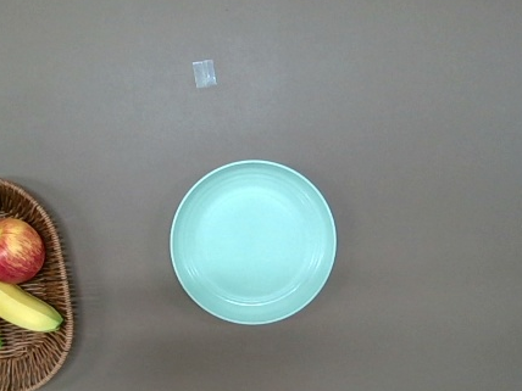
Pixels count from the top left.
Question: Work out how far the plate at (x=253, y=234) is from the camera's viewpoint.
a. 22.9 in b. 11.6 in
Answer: a

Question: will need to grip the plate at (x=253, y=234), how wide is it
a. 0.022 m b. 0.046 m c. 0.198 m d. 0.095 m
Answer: c

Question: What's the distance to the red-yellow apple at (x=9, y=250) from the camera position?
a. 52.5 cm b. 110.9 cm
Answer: a

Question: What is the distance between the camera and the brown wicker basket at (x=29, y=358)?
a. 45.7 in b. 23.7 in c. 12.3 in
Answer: b

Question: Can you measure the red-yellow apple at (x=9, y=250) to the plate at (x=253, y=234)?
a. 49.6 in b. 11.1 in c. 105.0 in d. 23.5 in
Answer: b

